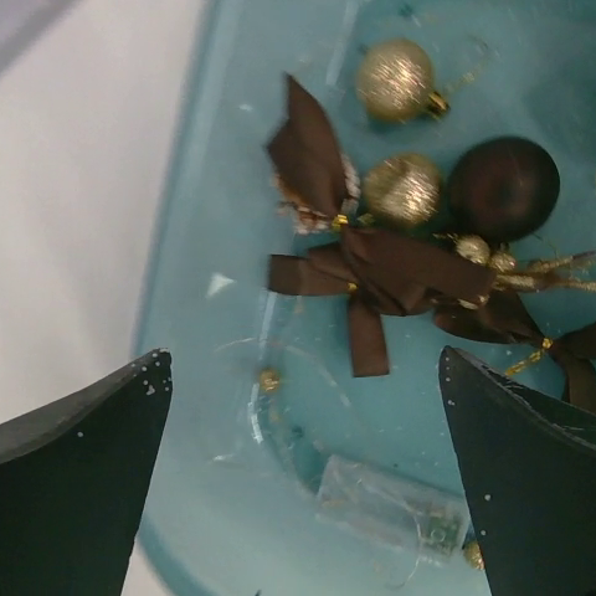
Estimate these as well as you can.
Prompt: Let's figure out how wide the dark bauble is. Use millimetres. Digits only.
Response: 45

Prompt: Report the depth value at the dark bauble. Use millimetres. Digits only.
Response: 202

